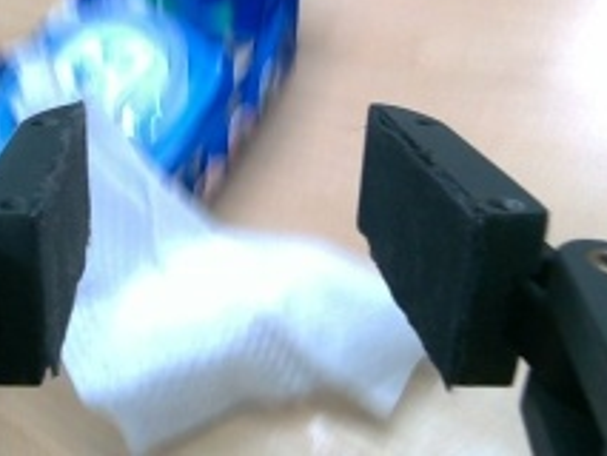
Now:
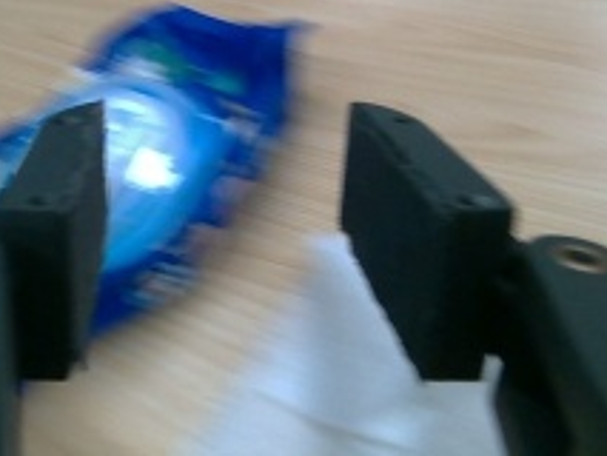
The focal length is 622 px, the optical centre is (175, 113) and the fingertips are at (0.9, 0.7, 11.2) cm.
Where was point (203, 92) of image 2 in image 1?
[201, 28]
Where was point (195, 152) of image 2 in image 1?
[191, 91]
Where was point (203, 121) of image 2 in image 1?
[200, 59]
